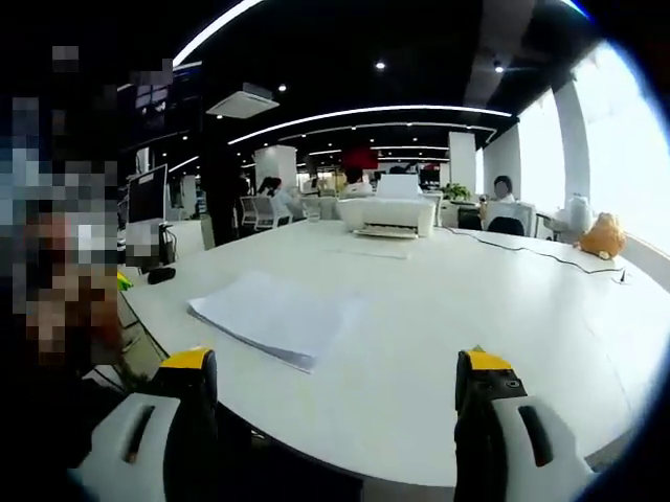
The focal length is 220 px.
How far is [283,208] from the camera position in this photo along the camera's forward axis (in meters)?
3.413

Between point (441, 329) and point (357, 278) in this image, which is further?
point (357, 278)

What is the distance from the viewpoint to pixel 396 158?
5.564 metres

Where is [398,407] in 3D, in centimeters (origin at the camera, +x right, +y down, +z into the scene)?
(6.3, 15.4, 17.7)

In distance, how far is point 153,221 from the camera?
67.7 cm

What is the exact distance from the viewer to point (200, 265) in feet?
2.090

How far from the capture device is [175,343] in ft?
0.853

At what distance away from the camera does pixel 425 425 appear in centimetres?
14.9

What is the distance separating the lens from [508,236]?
0.874 meters

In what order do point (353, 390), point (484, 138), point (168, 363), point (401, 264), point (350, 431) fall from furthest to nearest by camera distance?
point (484, 138)
point (401, 264)
point (353, 390)
point (350, 431)
point (168, 363)

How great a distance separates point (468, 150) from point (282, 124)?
4.707m

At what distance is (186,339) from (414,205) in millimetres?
870

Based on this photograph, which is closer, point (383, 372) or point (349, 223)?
point (383, 372)

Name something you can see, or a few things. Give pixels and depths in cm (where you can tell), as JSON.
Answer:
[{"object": "table", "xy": [471, 324], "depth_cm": 29.4}, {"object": "cable", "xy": [533, 251]}, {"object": "white printer", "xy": [386, 215], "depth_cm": 93.3}, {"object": "orange plush toy", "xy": [604, 236]}]

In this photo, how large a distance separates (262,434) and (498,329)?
0.354 m

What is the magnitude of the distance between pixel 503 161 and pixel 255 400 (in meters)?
5.952

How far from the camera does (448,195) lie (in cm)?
329.2

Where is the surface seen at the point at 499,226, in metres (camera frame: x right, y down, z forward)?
(1.267, -0.218, 1.348)
